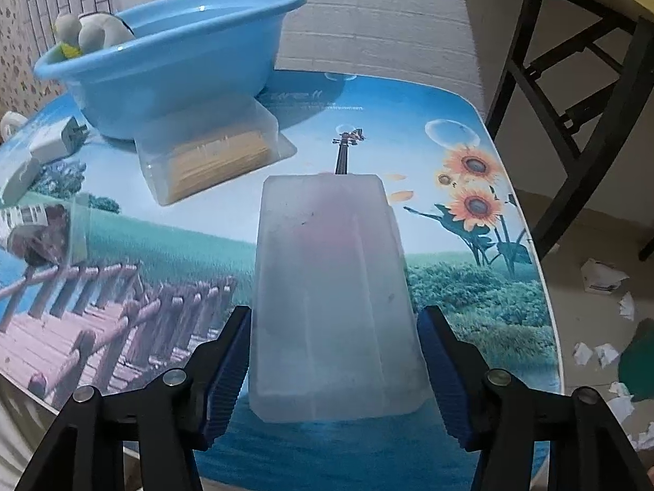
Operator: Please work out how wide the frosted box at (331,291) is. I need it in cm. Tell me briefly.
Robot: The frosted box at (331,291) has a width of 6.7 cm.
